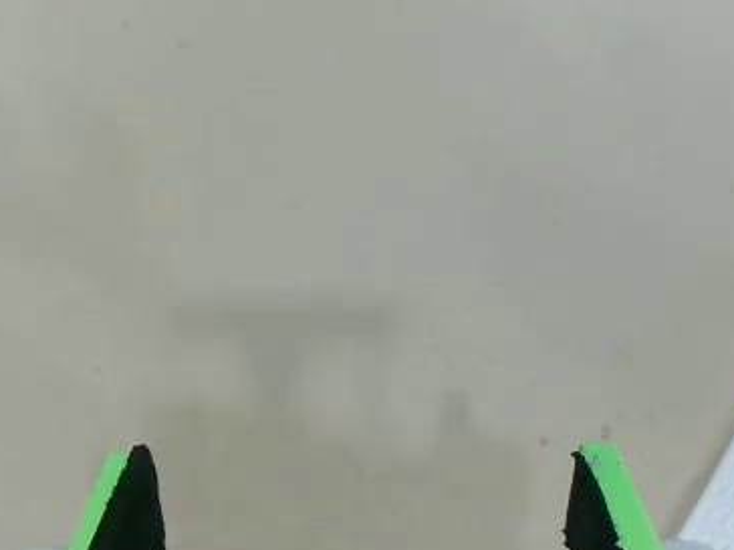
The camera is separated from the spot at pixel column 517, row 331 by 27.3 cm.
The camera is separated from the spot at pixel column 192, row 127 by 26.6 cm.
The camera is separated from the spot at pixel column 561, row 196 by 28.3 cm.
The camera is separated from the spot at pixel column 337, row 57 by 27.8 cm.
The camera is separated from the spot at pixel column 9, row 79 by 25.8 cm.
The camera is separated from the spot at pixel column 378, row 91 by 27.8 cm.
